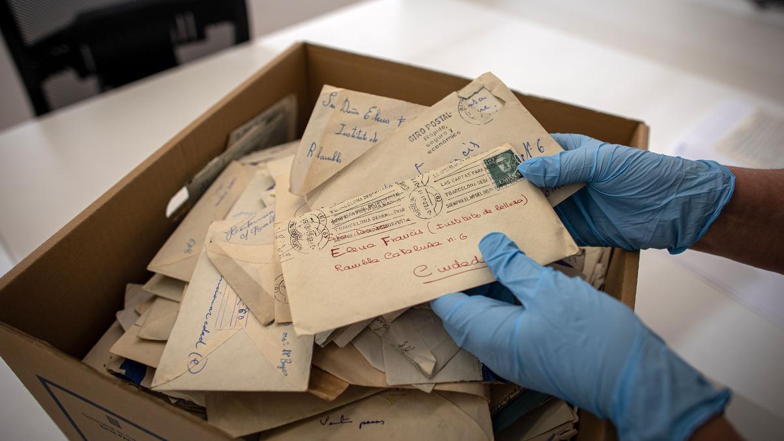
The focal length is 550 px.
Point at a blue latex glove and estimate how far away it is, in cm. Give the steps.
Position in the image: (576, 346)
Opposite edges: (447, 294), (710, 417)
Apparent size = sqrt((710 - 447)^2 + (417 - 294)^2) = 290 px
True size ≈ 14.9 cm
Distance = focal length * true size / apparent size = 550 * 14.9 / 290 = 28.3 cm
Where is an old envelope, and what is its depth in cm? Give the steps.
Position in the image: (411, 241)
Opposite edges: (287, 283), (543, 196)
Apparent size = sqrt((543 - 287)^2 + (283 - 196)^2) = 270 px
True size ≈ 16.1 cm
Distance = focal length * true size / apparent size = 550 * 16.1 / 270 = 32.8 cm
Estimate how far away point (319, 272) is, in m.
0.317
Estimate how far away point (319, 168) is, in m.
0.366
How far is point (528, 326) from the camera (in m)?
0.290
